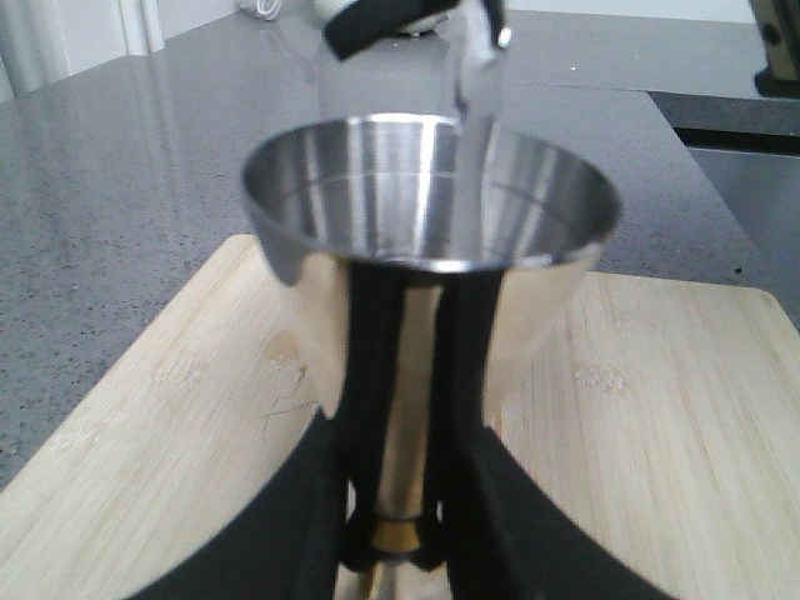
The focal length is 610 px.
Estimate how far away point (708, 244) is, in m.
0.385
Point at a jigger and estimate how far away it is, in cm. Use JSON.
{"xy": [423, 294], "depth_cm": 6.1}
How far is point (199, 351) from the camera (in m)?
0.248
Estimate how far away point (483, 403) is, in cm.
8.2
